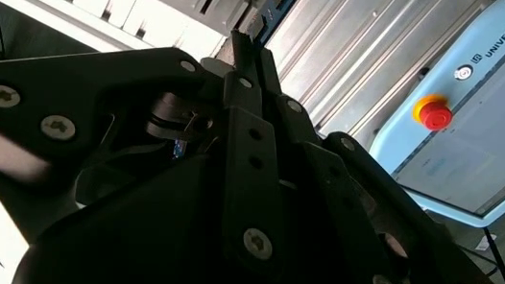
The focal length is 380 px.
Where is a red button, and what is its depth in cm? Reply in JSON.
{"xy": [435, 114], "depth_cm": 37.9}
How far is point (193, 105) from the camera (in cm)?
11.6
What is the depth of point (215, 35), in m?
0.403
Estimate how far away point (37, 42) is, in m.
1.297
